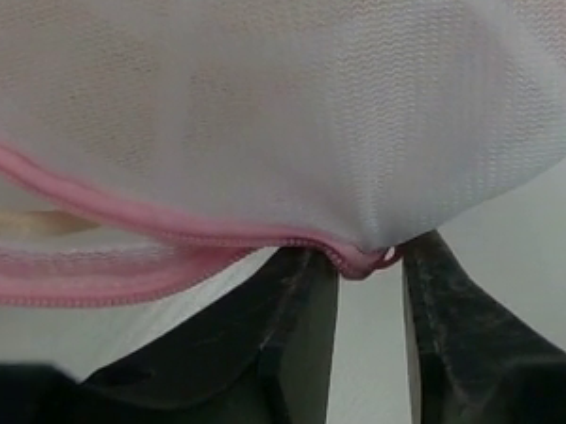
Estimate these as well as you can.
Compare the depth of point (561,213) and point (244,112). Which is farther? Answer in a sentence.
Point (561,213) is more distant.
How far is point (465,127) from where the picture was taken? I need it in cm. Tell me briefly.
Around 11.0 cm.
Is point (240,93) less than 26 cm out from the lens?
yes
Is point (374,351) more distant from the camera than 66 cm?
no
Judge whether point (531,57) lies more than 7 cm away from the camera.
yes
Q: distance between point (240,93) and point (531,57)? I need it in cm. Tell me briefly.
Close to 4.4 cm.
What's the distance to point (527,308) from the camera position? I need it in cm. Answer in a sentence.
Its depth is about 30.4 cm.
